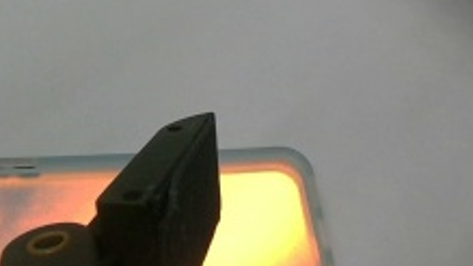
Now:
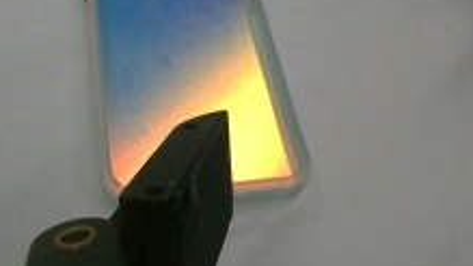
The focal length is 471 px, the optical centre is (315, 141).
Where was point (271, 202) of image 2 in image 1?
out of view
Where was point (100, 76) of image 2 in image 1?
out of view
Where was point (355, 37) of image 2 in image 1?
[416, 191]
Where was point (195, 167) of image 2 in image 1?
on the gripper
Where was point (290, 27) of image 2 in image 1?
[336, 187]
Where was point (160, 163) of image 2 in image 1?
on the gripper
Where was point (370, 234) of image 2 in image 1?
out of view
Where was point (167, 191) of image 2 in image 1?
on the gripper
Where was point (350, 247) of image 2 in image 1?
out of view
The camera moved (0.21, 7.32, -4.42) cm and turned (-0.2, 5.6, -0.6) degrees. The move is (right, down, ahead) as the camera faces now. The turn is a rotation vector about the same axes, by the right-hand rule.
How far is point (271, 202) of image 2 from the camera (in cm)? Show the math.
Match in image 1: out of view, so can't triangulate
Depth ~ 17.6 cm
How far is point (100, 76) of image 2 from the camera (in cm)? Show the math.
Match in image 1: out of view, so can't triangulate
Depth ~ 18.0 cm
